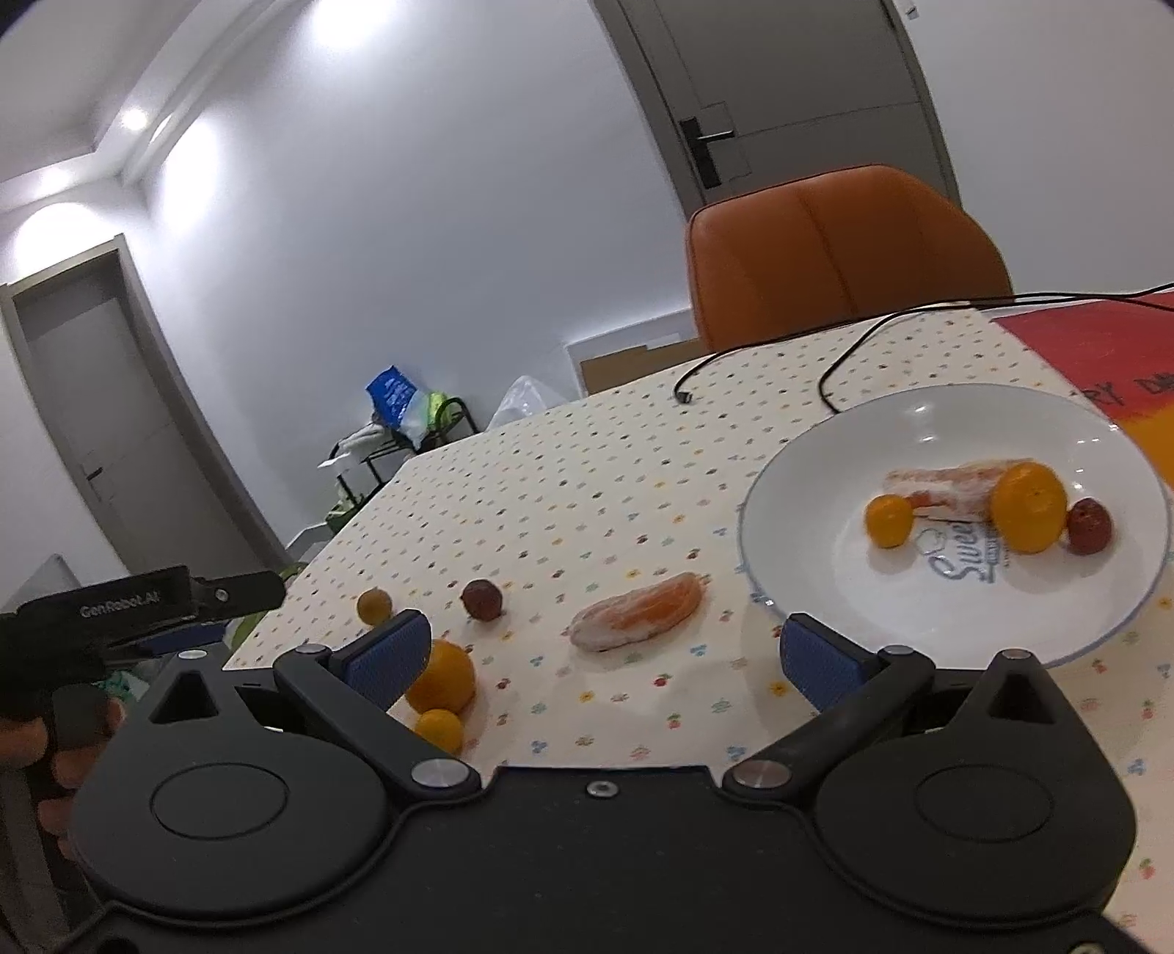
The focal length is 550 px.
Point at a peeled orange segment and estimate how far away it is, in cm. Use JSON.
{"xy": [635, 610], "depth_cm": 25.6}
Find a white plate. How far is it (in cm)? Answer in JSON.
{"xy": [954, 640], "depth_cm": 18.1}
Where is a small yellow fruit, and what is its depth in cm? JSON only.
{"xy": [437, 731], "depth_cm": 22.8}
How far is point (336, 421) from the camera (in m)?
2.237
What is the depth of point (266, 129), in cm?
155.7
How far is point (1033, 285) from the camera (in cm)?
102.2
